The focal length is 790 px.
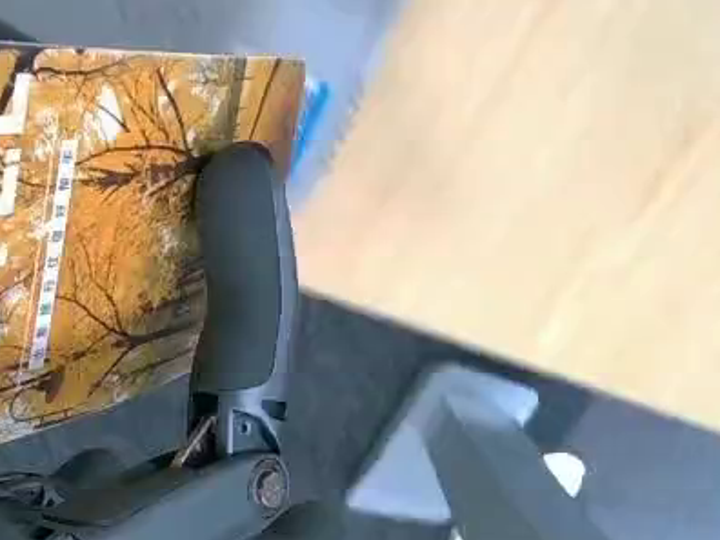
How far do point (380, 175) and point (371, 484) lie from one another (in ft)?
4.108

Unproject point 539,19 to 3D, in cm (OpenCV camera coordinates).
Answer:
(4.8, -6.9, 23.6)

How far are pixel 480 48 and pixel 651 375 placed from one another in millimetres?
183

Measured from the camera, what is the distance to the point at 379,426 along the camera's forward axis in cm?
139.4

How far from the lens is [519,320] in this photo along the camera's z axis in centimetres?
29.5

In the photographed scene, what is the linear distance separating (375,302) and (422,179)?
41 mm

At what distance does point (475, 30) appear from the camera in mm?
226

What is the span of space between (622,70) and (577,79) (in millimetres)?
18

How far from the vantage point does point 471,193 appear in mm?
254

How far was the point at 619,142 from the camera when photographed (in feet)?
0.909

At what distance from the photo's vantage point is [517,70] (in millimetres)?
241

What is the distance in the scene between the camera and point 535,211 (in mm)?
272

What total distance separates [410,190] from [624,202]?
0.299 ft

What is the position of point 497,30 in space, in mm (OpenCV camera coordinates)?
(36, -65, 230)

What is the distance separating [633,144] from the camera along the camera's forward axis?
281 millimetres

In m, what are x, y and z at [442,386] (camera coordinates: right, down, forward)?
(0.134, 0.200, 1.387)

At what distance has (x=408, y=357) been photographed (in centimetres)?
135.8
